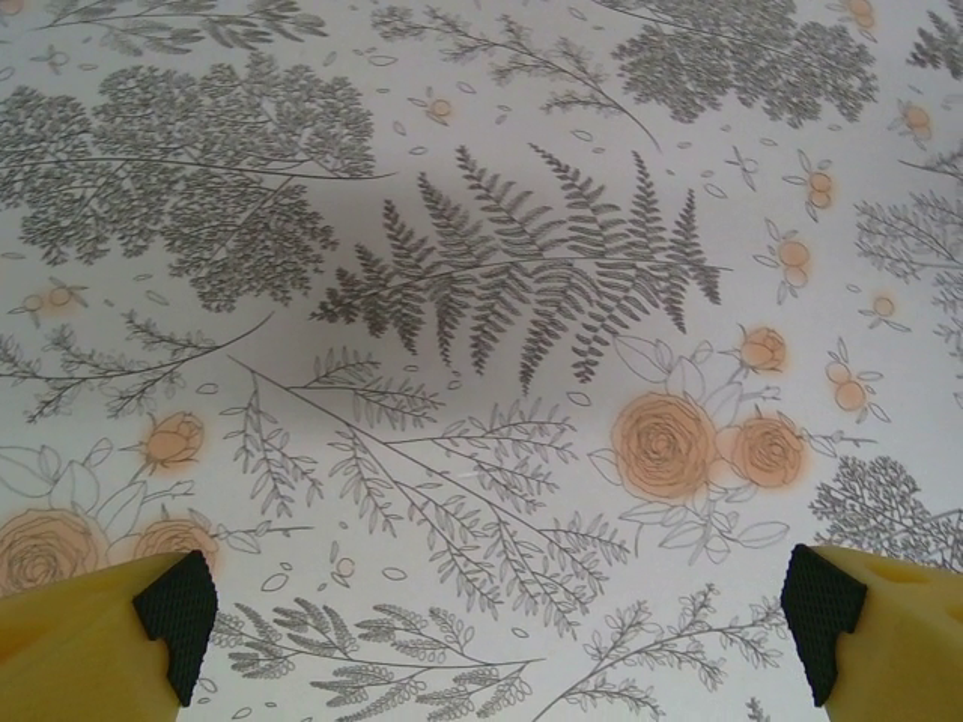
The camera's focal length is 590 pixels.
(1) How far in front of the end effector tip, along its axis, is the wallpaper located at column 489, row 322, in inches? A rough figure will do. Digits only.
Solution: 5
